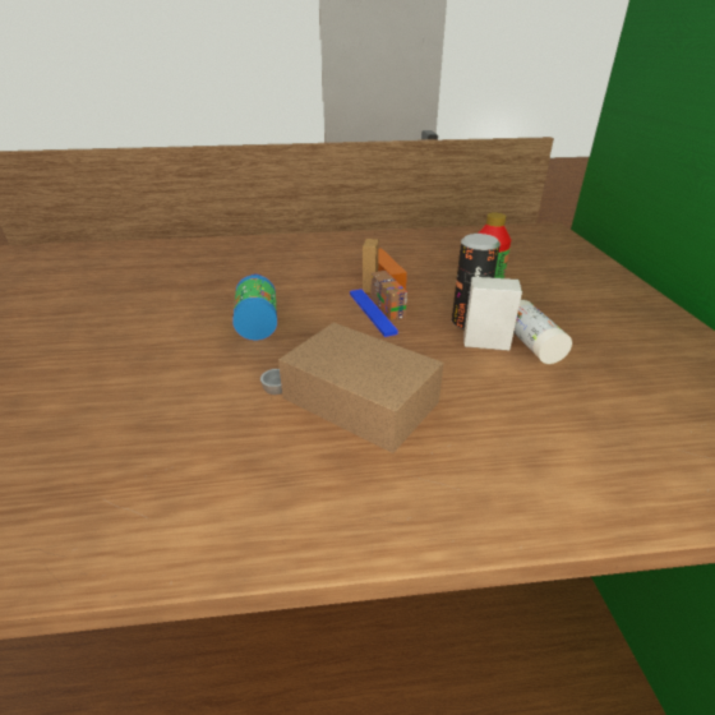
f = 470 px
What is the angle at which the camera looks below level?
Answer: ~34°.
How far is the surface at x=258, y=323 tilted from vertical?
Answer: ~0°.
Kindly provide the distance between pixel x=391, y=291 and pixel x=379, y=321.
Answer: ~5 centimetres.
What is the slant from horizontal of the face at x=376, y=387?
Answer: ~0°.
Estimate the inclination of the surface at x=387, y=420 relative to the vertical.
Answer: ~0°.
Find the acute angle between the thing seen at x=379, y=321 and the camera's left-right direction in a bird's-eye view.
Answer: ~69°.
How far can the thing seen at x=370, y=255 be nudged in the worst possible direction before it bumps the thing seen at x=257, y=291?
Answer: ~15 centimetres.
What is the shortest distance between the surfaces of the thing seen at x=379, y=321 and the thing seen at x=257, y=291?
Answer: ~13 centimetres.
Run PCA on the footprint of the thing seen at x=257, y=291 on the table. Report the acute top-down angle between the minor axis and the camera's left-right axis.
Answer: ~9°.
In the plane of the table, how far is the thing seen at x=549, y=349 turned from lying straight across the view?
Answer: ~77°.
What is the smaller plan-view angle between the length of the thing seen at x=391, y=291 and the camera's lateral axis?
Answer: ~70°.
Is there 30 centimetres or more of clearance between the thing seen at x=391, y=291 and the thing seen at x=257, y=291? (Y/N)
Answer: N.
